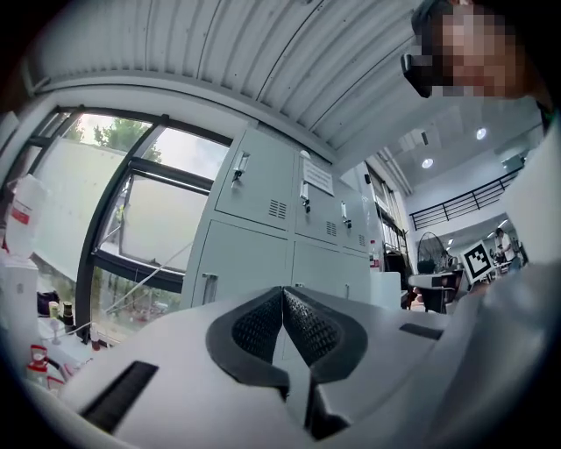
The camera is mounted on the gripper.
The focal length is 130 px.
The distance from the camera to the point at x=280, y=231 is 47 centimetres.
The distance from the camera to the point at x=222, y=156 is 130 centimetres.
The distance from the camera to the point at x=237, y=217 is 40 centimetres.
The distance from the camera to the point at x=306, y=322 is 8 centimetres.
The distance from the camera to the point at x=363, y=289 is 63 centimetres.
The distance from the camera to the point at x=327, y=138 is 155 centimetres.
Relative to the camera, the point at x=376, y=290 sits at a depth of 65 centimetres.
